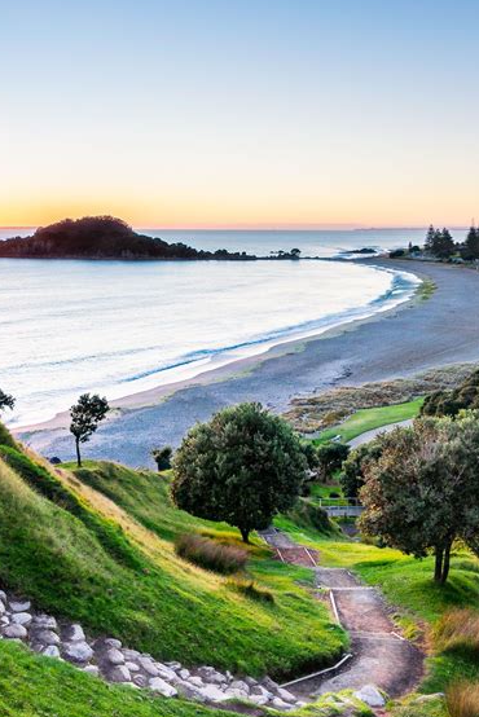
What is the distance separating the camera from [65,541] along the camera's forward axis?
14719 millimetres

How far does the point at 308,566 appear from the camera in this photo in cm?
2877

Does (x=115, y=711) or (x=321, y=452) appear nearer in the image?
(x=115, y=711)

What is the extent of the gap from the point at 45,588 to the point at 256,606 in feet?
26.0

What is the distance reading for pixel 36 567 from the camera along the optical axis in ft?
43.5

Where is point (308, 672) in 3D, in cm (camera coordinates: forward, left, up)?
(1589, -179, -815)

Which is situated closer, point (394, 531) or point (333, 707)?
point (333, 707)

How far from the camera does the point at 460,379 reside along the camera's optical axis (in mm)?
79811

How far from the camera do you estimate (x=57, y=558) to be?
1379 cm

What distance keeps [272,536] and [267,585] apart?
11595 mm

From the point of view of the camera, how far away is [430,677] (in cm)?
1624

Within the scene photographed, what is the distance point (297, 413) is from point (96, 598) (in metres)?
54.5

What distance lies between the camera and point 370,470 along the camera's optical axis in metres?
25.3

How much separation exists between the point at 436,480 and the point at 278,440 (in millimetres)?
9198

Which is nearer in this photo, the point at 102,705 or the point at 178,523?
the point at 102,705

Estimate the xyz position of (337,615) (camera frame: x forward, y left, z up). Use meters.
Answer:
(21.02, -3.33, -8.77)

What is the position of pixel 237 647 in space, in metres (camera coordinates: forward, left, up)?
(14.88, 0.05, -7.05)

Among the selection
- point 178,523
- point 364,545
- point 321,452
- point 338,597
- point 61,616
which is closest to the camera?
point 61,616

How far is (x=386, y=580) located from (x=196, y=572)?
8780 mm

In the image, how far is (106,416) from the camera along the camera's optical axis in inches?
2479

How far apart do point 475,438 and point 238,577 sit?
34.5ft

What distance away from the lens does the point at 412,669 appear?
16741 mm

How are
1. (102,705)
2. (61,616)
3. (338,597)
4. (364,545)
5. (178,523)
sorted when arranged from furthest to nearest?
(364,545)
(178,523)
(338,597)
(61,616)
(102,705)
